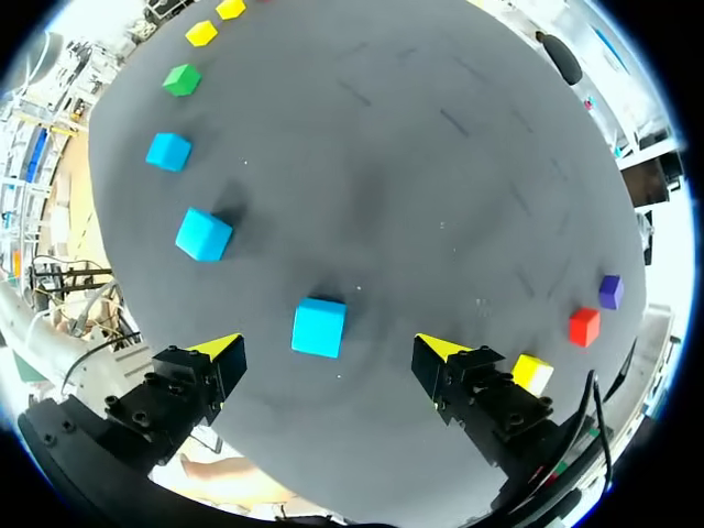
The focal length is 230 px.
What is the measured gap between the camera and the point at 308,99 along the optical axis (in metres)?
0.166

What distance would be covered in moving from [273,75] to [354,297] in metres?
0.219

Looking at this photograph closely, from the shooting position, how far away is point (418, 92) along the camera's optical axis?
0.512 ft

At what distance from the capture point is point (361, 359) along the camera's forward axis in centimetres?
16.1

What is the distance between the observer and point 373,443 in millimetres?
160

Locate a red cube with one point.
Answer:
(583, 327)

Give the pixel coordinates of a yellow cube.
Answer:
[530, 373]

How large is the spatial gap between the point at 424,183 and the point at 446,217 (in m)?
0.030

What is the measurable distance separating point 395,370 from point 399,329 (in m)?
0.034

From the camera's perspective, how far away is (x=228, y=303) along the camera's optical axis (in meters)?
0.172

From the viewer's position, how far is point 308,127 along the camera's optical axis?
166 millimetres

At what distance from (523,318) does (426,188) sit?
13.9 cm

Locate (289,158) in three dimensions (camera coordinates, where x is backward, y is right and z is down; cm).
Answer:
(-16.7, -3.7, -7.5)

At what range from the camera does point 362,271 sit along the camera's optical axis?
16.1 cm

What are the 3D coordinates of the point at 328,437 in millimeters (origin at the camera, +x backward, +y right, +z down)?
(-164, -8, 164)

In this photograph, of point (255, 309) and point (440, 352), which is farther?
point (255, 309)

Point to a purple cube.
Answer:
(611, 292)

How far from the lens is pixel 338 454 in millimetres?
163

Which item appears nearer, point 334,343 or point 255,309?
point 334,343
